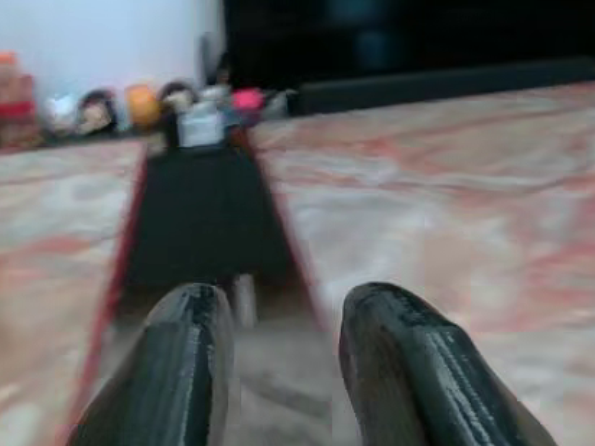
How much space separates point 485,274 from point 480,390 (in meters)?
0.361

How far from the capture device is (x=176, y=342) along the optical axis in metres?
0.072

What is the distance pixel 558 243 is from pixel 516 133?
0.366m

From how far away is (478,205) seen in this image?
0.525 meters

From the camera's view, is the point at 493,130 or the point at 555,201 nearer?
the point at 555,201

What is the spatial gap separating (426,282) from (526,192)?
192mm

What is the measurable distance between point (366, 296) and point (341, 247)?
37.3cm

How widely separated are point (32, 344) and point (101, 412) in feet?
1.116

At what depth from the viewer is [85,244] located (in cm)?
50.6

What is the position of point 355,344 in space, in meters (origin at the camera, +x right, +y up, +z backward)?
(0.009, -0.020, -0.095)

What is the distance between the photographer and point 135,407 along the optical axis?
0.062 m

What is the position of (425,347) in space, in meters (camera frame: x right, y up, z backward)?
(0.016, -0.016, -0.073)

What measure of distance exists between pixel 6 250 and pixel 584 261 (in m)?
0.470

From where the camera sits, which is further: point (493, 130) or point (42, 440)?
point (493, 130)

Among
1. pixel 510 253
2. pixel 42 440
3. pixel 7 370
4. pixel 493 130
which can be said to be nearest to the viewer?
pixel 42 440

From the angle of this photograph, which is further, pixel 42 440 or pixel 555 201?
pixel 555 201

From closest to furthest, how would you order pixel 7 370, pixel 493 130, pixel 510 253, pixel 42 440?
1. pixel 42 440
2. pixel 7 370
3. pixel 510 253
4. pixel 493 130

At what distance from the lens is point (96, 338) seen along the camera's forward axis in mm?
372

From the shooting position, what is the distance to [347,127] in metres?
0.856

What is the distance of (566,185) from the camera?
21.74 inches

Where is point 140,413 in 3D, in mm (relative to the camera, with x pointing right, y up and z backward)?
(-17, -21, -61)

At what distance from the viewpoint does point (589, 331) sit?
344mm

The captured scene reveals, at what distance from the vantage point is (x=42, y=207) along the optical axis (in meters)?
0.617
